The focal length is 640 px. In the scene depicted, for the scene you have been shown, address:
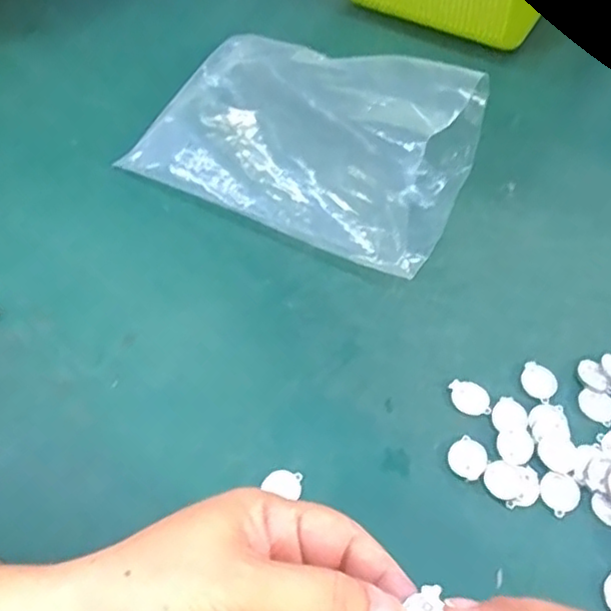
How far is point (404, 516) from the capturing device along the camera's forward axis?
11.04 inches

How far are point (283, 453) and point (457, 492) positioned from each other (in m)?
0.079

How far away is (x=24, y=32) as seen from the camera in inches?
19.01

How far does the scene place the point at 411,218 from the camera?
0.375 meters

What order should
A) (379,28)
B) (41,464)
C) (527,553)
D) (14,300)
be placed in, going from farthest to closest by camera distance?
(379,28)
(14,300)
(41,464)
(527,553)

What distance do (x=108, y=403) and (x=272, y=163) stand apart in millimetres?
168

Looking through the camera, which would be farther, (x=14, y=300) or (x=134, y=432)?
(x=14, y=300)

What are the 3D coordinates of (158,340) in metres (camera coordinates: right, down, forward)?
(-0.075, 0.018, 0.330)

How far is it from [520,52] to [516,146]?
10.3 cm

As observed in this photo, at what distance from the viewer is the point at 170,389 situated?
0.315 m

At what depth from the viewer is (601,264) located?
0.361 metres

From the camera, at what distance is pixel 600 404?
30.9 centimetres

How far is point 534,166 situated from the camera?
408 millimetres

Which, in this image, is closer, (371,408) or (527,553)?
(527,553)

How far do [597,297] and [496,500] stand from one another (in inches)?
5.22

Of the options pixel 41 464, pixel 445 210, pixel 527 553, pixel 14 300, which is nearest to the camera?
pixel 527 553

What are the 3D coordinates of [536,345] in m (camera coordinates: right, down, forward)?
(0.118, 0.020, 0.329)

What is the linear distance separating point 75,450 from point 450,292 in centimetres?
20.6

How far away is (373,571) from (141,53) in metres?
0.403

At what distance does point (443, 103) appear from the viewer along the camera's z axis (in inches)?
13.50

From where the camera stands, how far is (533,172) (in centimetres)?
40.6

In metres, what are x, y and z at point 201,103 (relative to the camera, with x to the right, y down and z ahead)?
(-0.067, -0.130, 0.414)
